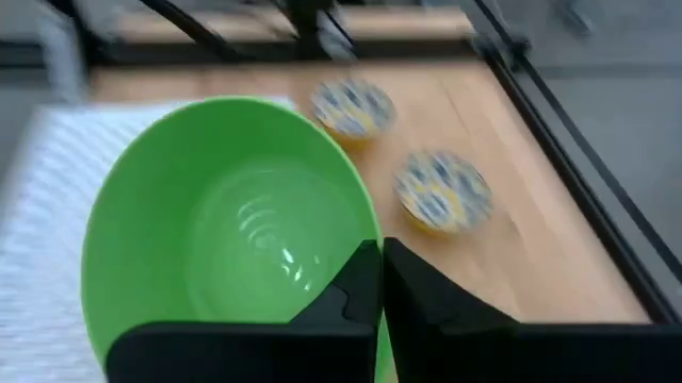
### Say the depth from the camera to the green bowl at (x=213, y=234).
161 millimetres.

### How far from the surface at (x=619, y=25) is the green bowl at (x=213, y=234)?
3494 millimetres.

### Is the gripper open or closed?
Closed on the bowl's rim.

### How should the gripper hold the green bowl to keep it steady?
Pinch its rim firmly.

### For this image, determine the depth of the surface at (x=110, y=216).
135 millimetres.

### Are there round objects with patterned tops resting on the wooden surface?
Yes, round objects with patterned tops are resting on the wooden surface.

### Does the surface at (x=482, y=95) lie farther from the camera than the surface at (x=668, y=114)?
No.

